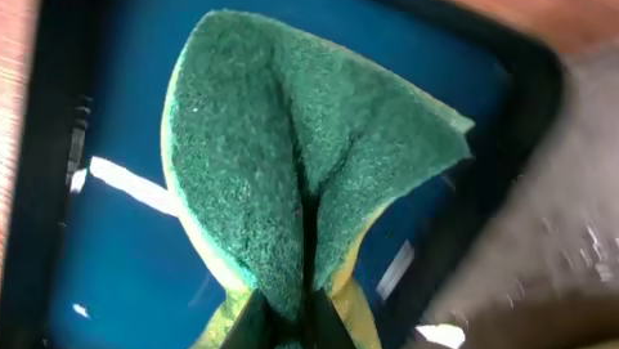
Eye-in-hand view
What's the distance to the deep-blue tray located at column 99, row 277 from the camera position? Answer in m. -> 0.227 meters.
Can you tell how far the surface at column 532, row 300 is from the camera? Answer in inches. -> 8.8 inches.
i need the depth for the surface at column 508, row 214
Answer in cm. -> 20.3 centimeters.
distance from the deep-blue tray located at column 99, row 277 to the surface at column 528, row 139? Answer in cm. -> 22.7 centimeters.
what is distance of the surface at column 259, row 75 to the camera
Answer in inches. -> 4.2 inches.
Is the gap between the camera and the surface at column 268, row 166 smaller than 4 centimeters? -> No.
